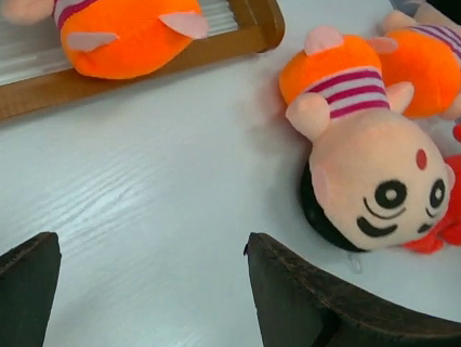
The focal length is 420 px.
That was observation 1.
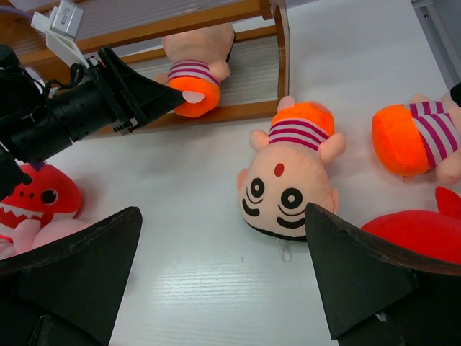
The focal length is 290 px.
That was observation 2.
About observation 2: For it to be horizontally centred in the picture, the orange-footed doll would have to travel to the left.
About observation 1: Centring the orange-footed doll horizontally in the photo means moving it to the right.
